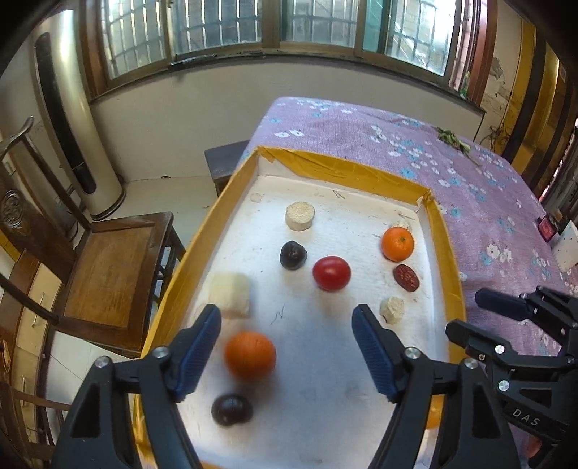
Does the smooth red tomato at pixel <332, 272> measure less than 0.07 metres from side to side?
Yep.

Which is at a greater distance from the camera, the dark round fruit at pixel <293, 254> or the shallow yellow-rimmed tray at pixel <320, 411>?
The dark round fruit.

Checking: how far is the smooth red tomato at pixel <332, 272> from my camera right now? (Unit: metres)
0.171 metres.

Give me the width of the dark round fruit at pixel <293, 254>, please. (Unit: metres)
0.022 metres.

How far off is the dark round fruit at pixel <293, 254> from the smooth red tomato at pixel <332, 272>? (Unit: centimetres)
3.5 centimetres.

